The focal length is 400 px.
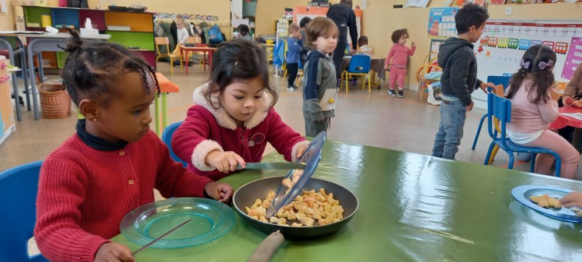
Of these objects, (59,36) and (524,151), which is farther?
(59,36)

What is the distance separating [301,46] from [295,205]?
5.89 metres

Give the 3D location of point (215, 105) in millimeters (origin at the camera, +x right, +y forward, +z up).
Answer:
(-260, 1366, 87)

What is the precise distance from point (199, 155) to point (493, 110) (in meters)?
2.23

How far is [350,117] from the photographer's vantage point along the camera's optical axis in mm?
4887

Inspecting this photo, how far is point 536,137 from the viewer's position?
8.52 feet

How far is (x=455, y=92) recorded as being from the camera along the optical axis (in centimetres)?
293

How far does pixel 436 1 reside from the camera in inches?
254

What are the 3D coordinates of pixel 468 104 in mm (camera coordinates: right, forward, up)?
(1293, 2908, 193)

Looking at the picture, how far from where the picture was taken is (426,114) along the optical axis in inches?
205

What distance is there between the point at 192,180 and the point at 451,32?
5671 mm

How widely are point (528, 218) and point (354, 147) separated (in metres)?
0.70

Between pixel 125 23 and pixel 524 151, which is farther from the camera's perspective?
pixel 125 23

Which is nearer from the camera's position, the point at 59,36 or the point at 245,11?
the point at 59,36

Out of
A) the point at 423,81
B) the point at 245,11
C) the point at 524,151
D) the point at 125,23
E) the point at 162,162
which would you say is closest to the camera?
the point at 162,162

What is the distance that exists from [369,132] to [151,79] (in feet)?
11.5

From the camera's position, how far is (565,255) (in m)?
0.91

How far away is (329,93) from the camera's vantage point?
2643mm

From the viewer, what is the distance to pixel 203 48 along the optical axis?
24.8 ft

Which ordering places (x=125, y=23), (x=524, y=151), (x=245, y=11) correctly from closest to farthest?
(x=524, y=151) < (x=125, y=23) < (x=245, y=11)

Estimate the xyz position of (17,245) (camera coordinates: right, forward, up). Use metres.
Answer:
(-0.72, 1.05, -0.30)

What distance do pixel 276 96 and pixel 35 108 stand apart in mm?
3676

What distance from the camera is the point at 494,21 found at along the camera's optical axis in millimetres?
5285
